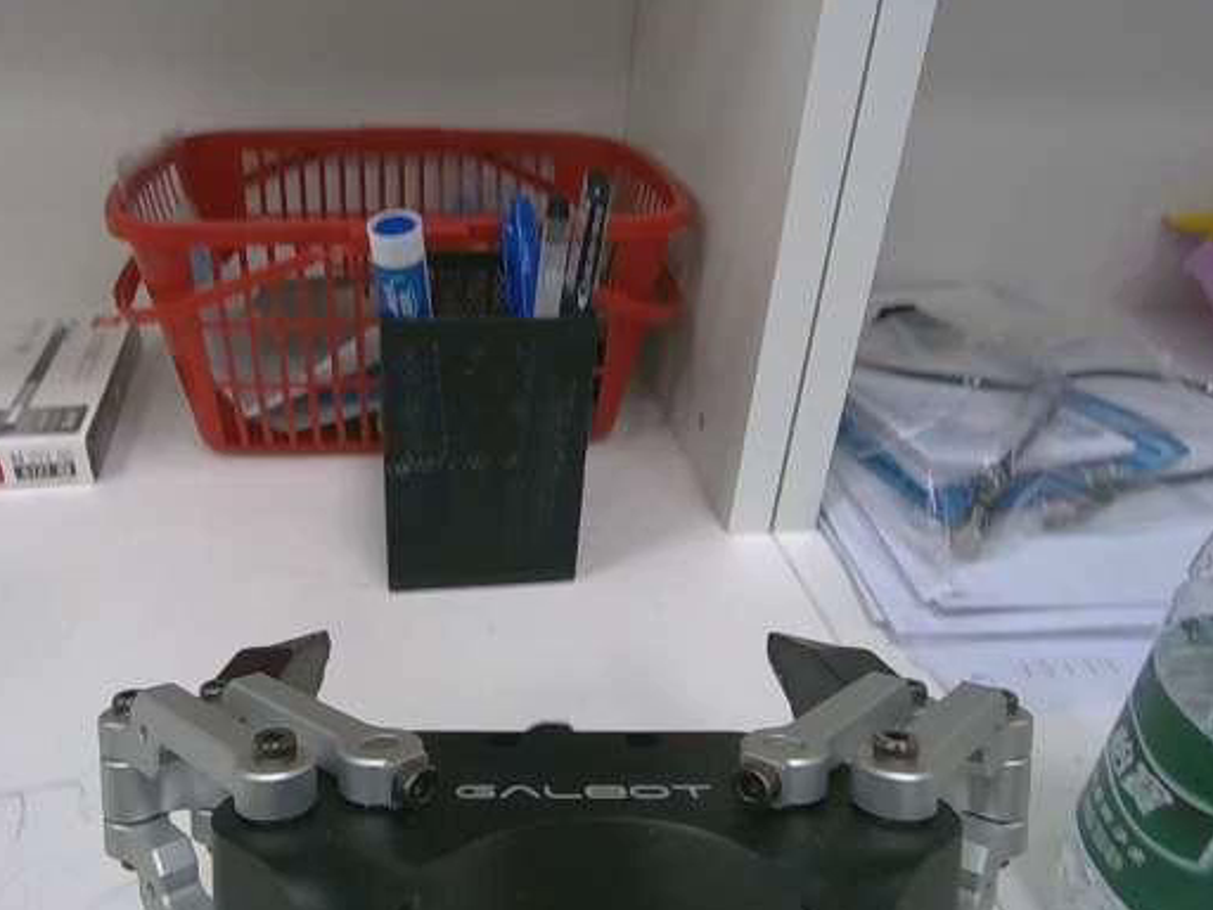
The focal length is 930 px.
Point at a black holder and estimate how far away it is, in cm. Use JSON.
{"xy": [486, 389], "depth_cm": 31.2}
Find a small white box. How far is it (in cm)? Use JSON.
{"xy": [39, 420], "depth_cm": 40.8}
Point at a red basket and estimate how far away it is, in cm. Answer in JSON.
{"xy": [197, 193], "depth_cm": 49.0}
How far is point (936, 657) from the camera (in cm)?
32.5
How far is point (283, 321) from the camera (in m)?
0.384
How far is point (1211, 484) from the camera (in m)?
0.404
